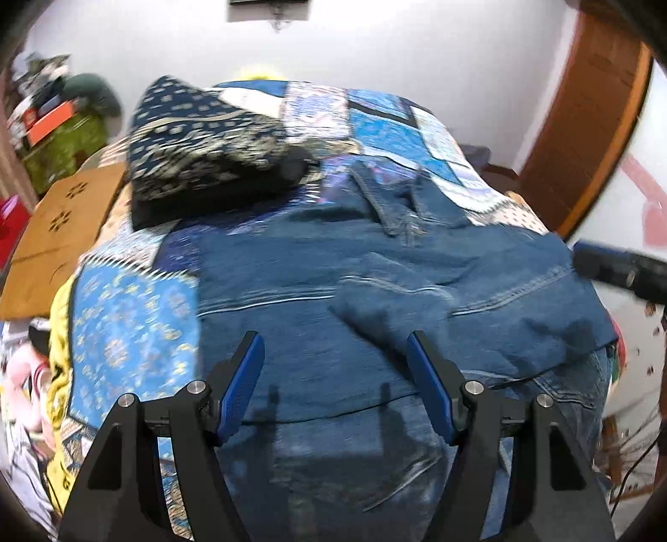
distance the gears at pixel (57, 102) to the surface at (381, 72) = Gears not visible
